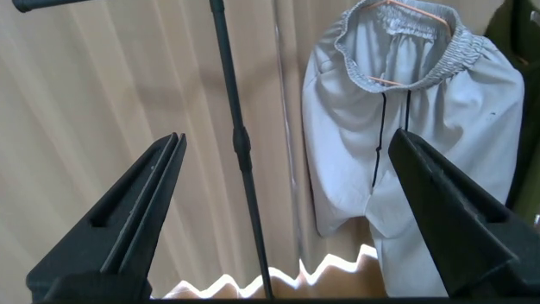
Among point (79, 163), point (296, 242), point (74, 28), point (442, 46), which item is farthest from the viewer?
point (296, 242)

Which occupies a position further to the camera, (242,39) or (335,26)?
(242,39)

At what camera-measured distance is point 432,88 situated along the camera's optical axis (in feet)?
1.54

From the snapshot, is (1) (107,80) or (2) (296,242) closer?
(1) (107,80)

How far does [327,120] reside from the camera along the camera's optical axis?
2.268 ft

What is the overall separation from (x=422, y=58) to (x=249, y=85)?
18.10 inches

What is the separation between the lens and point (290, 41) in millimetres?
762

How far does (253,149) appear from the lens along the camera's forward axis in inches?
36.22

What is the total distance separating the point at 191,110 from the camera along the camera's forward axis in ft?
2.76

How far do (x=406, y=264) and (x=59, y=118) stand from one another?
3.421ft

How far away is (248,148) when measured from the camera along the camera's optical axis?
26.97 inches

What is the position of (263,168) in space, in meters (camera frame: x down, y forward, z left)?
(0.059, 0.961, 0.024)

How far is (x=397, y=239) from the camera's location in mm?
665

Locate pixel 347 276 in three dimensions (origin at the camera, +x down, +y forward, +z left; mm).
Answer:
(537, 1203, -330)

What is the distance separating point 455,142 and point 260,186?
644 millimetres

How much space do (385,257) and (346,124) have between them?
36.5 centimetres

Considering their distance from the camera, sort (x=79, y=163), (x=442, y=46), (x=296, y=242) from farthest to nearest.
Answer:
(x=296, y=242) → (x=79, y=163) → (x=442, y=46)

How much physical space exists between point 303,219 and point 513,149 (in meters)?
0.72

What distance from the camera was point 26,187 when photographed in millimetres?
922

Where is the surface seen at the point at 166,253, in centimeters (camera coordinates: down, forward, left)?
(41.5, 113.2, 42.2)

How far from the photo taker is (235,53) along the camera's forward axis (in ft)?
2.52

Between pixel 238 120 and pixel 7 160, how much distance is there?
797 mm

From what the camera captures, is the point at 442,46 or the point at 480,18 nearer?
the point at 442,46
